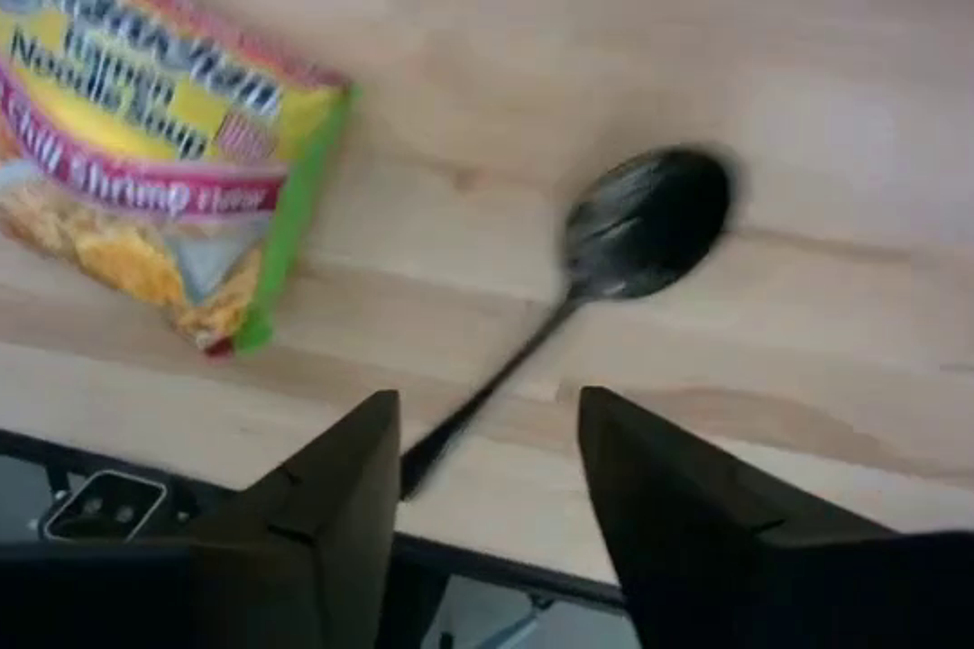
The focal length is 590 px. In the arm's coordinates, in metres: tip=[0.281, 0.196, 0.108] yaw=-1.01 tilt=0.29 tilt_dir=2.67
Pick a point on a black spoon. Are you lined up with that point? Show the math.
Black spoon: pixel (639, 226)
Spot straight below the gripper: (559, 217)
Gap right in the picture ≈ 0.027 m
Gap up in the picture ≈ 0.005 m
Picture right, in the arm's axes = (cos(yaw), sin(yaw)) = (cos(-1.01), sin(-1.01)) = (0.532, -0.847)
Picture up, in the arm's axes = (-sin(yaw), cos(yaw)) = (0.847, 0.532)
Move = gap right × picture right + gap up × picture up = 0.027 × (0.532, -0.847) + 0.005 × (0.847, 0.532) = (0.019, -0.020) m
Target = tip + move = (0.281, 0.196) + (0.019, -0.020) = (0.300, 0.176) m
Distance to move = √(0.019² + (-0.020)²) = 0.028 m
Lined up (within 0.02 m)? 0.028 ≥ 0.02, so no
